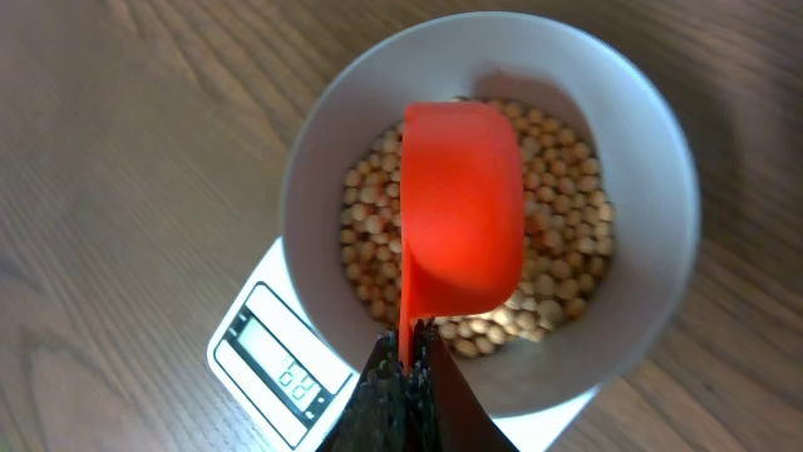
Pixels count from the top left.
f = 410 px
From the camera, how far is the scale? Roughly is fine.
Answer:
approx. 20 centimetres
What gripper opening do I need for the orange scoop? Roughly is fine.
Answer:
approx. 3 centimetres
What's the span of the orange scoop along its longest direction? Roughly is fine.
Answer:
approx. 6 centimetres
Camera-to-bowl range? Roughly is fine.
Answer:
approx. 13 centimetres
